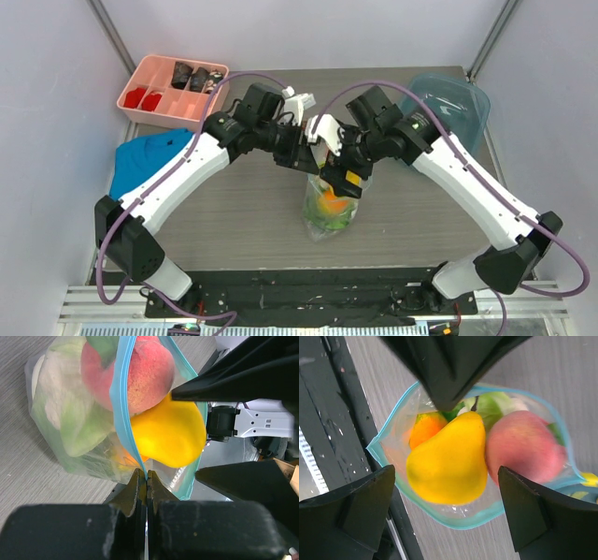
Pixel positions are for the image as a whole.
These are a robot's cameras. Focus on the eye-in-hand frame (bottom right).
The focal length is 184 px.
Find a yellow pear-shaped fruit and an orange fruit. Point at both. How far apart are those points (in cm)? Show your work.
Yellow pear-shaped fruit: pixel (448, 462), depth ~ 14.7 cm
Orange fruit: pixel (425, 427), depth ~ 21.7 cm
Gap across the image ~ 4.5 cm
Depth gap = 21.7 - 14.7 = 7.0 cm
Total distance = sqrt(gap across the image**2 + depth gap**2) = sqrt(4.5**2 + 7.0**2) = 8.3 cm
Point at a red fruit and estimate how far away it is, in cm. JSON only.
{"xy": [525, 448], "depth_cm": 14.0}
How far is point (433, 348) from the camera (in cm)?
8.7
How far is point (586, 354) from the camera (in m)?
0.35
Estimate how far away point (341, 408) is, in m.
0.36
